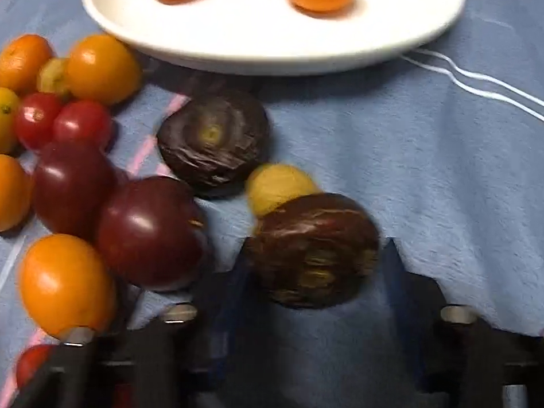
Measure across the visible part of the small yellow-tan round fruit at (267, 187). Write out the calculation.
Physical span ≈ 2.2 cm
Edge pixels: (247, 197), (304, 172)
Apparent span = √((304 − 247)² + (197 − 172)²) = 62 px
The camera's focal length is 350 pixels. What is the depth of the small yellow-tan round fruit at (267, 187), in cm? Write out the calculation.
Depth = focal length × physical span / apparent span = 350 × 2.2 / 62 = 12.4 cm
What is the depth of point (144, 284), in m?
0.098
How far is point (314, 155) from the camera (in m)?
0.149
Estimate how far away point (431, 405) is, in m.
0.095
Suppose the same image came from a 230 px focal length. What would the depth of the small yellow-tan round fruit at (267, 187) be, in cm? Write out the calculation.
Depth = focal length × physical span / apparent span = 230 × 2.2 / 62 = 8.2 cm
